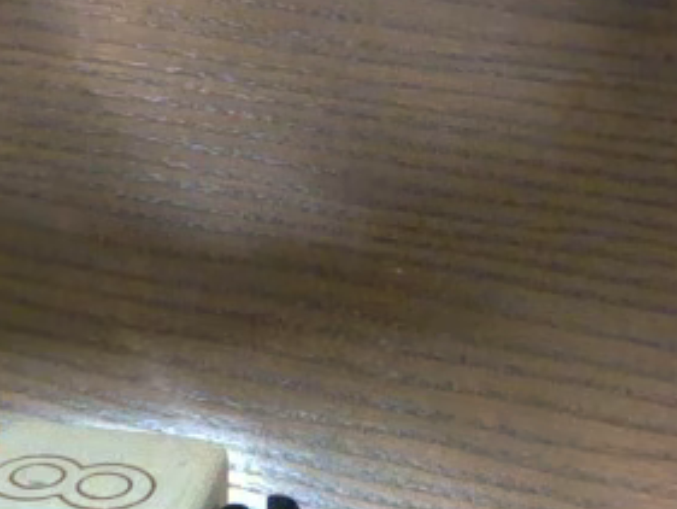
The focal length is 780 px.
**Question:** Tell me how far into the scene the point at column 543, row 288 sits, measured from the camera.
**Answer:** 0.15 m

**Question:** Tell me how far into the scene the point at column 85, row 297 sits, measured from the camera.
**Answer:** 0.15 m

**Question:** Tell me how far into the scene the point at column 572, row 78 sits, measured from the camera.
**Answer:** 0.15 m

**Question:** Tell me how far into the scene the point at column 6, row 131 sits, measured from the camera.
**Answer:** 0.15 m

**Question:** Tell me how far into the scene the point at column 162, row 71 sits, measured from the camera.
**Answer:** 0.15 m

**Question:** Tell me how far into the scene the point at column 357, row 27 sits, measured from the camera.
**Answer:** 0.15 m

